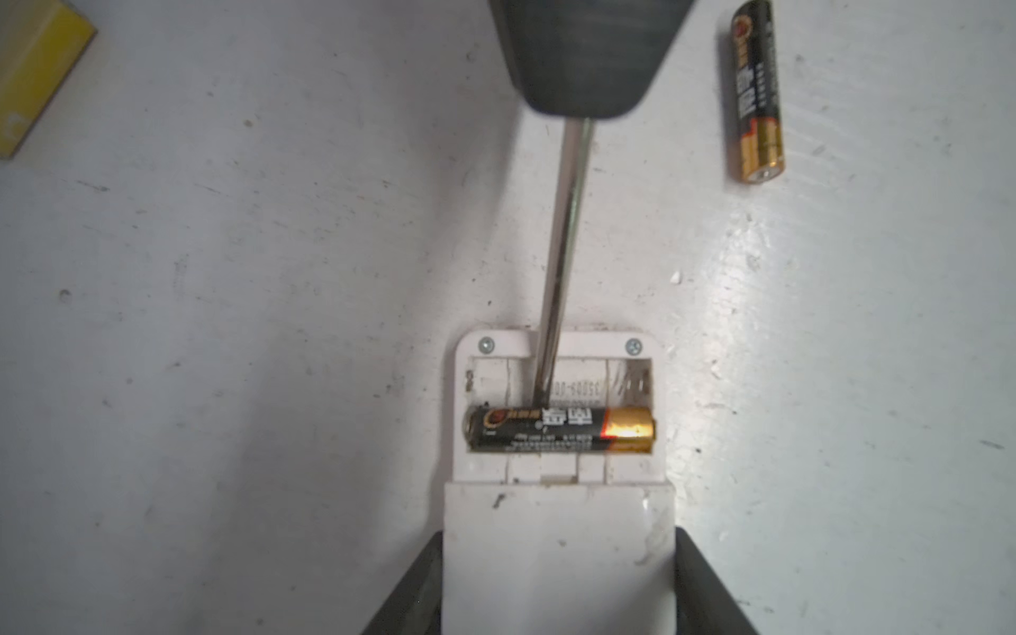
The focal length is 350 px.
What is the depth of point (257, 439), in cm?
9.7
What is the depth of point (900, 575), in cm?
9.6
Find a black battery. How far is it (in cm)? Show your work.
Location: (499, 428)
Endpoints: (465, 429), (654, 429)
Size in pixels = 654 − 465 = 189 px
Actual size ≈ 4.6 cm
Depth = focal length × actual size / size in pixels = 350 × 4.6 / 189 = 8.5 cm
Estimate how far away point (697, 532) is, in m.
0.10
